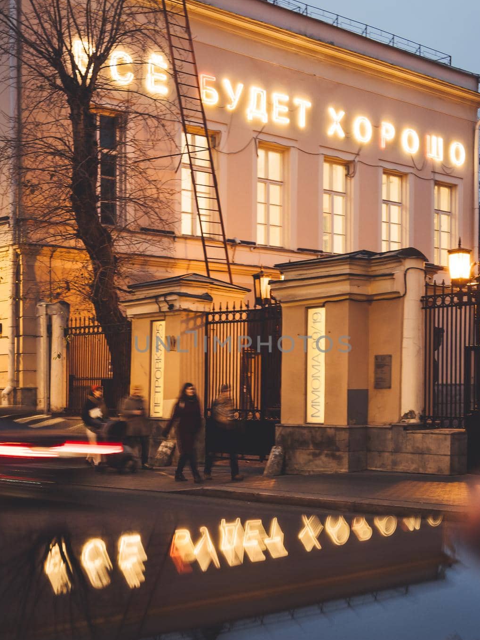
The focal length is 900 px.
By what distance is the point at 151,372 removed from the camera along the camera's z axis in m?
18.2

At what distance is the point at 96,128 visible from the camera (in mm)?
19013

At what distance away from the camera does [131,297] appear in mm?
18723

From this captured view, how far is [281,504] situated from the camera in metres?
12.2

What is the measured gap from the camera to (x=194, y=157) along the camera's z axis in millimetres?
24254

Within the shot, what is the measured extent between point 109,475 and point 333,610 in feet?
34.1

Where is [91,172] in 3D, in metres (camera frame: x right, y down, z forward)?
(-3.13, -3.08, 18.99)

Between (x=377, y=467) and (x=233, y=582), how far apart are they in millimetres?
8504

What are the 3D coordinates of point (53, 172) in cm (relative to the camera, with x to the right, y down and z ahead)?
(-392, -312, 1907)

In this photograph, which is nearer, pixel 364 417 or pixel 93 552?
pixel 93 552

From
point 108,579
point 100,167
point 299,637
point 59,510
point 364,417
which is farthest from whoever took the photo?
point 100,167

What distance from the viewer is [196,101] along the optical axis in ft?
81.9

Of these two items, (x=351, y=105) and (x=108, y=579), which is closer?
(x=108, y=579)

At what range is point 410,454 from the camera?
1446cm

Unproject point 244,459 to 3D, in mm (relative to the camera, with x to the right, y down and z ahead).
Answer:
(83, 2601, 16739)

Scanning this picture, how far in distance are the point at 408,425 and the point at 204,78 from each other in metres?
14.1

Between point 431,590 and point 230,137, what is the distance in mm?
20776

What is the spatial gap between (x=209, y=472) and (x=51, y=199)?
800 cm

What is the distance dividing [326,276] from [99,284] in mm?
5882

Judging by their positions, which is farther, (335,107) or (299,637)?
(335,107)

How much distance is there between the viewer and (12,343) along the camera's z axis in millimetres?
22048

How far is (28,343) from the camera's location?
2199 centimetres

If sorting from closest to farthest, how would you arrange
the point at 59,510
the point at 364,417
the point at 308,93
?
the point at 59,510 < the point at 364,417 < the point at 308,93
